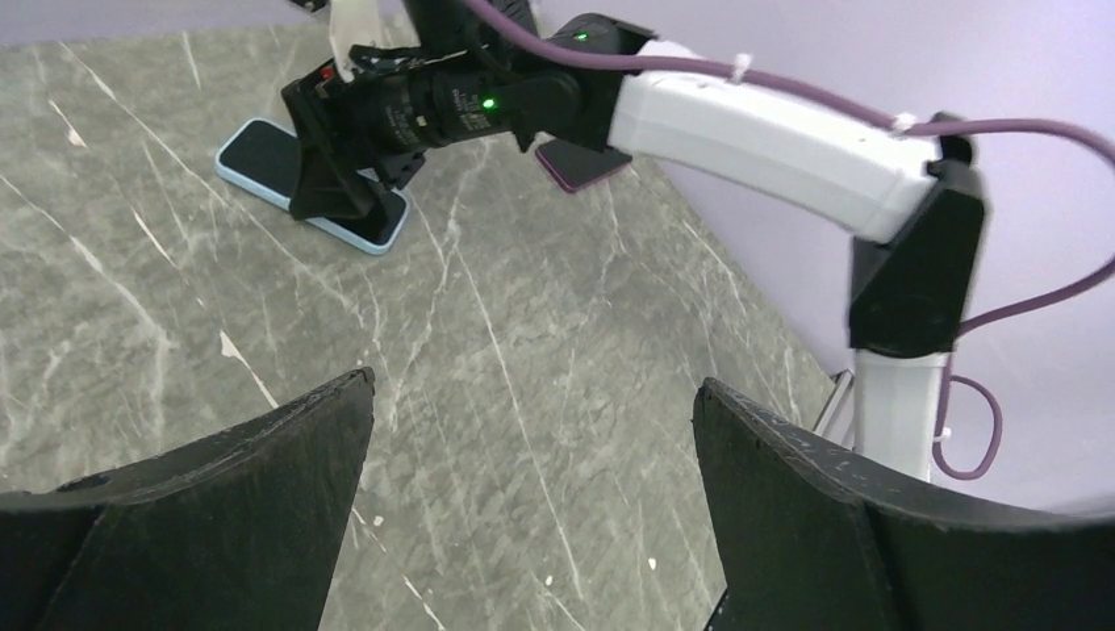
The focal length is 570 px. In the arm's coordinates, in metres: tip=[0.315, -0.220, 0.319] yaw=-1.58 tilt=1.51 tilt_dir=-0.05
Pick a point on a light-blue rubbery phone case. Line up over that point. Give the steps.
Light-blue rubbery phone case: pixel (230, 176)
Going straight down, the gripper lands at: (318, 577)
Offset right in the picture ≈ -0.140 m
Offset up in the picture ≈ 0.279 m
Picture right, in the arm's axes = (cos(yaw), sin(yaw)) = (cos(-1.58), sin(-1.58)) = (-0.009, -1.000)
Picture up, in the arm's axes = (-sin(yaw), cos(yaw)) = (1.000, -0.009)
Move = offset right · picture right + offset up · picture up = -0.140 · (-0.009, -1.000) + 0.279 · (1.000, -0.009) = (0.280, 0.137) m
Goal = tip + move = (0.315, -0.220) + (0.280, 0.137) = (0.595, -0.083) m
Length of the move = √(0.280² + 0.137²) = 0.312 m
Already lined up (within 0.02 m)? 0.312 ≥ 0.02, so no
